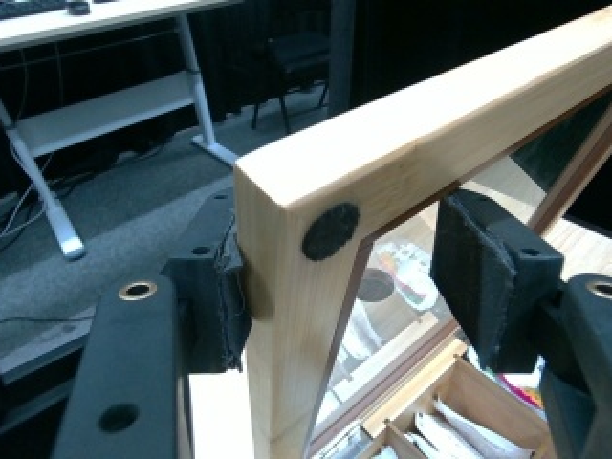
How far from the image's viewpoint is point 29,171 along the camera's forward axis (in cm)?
160.9

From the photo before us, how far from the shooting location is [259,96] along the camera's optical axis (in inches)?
92.88

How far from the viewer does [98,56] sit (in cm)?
171.7

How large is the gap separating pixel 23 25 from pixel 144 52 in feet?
1.986

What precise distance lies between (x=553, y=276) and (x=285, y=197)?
52 mm

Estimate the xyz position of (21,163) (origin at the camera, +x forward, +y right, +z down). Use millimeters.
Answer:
(1585, -1077, -251)

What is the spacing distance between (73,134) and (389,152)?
1.935m

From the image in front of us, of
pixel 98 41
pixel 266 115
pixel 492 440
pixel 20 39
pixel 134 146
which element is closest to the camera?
pixel 492 440

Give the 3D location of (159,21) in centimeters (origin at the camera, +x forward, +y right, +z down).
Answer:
(180.9, -63.7, -90.6)

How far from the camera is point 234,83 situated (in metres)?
2.277

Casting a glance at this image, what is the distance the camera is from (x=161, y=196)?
1.815 m

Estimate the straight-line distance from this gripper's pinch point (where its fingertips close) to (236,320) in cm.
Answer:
4.1

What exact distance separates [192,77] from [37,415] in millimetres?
2016

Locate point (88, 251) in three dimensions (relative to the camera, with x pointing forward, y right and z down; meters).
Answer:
(1.552, -0.806, 0.082)

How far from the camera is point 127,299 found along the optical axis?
0.232 feet

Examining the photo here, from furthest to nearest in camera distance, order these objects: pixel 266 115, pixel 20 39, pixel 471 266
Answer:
pixel 266 115, pixel 20 39, pixel 471 266

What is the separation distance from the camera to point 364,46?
1.250m

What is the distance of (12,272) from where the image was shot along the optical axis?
1484 mm

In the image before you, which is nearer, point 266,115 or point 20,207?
point 20,207

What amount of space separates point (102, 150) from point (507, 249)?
222.1 cm

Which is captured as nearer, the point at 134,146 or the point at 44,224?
the point at 44,224

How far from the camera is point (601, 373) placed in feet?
0.186

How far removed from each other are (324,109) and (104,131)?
3.798 ft

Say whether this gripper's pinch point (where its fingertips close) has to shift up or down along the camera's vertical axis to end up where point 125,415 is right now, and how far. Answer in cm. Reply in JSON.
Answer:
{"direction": "down", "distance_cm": 1.7}

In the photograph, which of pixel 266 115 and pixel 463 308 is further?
pixel 266 115

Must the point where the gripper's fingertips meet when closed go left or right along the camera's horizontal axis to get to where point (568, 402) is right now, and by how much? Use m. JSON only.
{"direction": "right", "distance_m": 0.030}

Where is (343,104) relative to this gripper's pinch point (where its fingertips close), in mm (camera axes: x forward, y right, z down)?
(1298, 115, -434)
